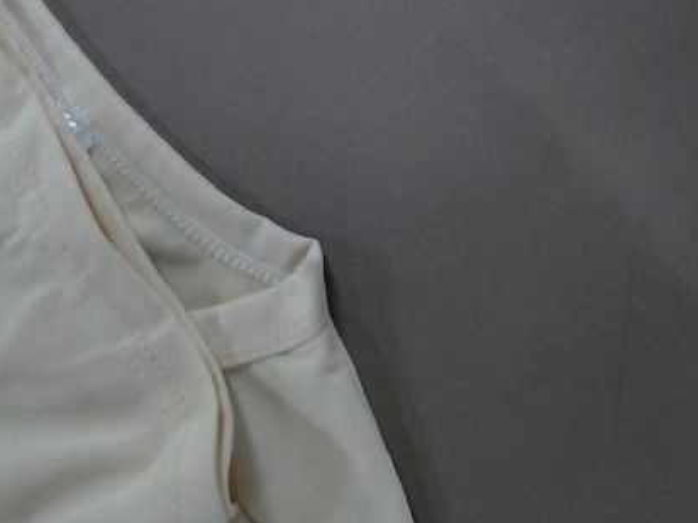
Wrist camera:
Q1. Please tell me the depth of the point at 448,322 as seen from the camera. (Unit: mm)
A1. It's roughly 210mm from the lens.

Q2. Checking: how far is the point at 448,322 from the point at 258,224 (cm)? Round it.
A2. That's roughly 6cm.

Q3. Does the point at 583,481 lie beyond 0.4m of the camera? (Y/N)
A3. N

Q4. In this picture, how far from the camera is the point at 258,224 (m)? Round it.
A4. Somewhere near 0.22m.

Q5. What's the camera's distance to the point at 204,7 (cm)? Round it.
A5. It's about 23cm away.

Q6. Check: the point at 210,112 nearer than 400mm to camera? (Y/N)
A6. Y

